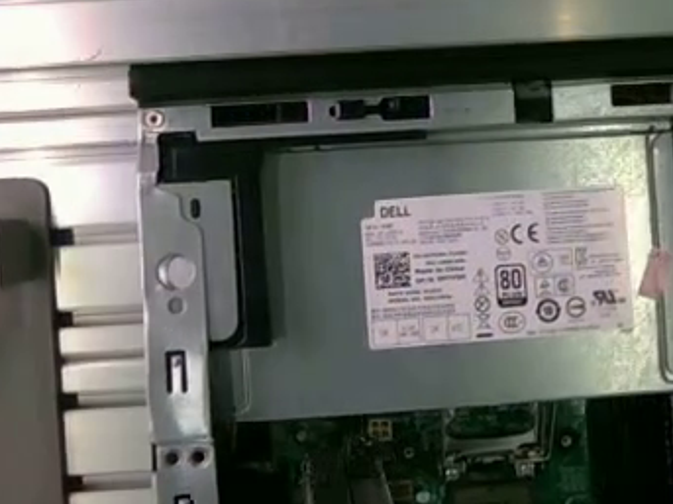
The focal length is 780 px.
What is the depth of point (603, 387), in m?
0.224
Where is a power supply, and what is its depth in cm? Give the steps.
Pixel: (458, 269)
Opposite edges: (442, 134), (461, 404)
Size in the image = √((461 − 442)² + (404 − 134)²) = 271 px
Actual size ≈ 7.8 cm
Distance from the camera = focal length × actual size / size in the image = 780 × 7.8 / 271 = 22.5 cm
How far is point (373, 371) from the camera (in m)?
0.222
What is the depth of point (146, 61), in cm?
38.2
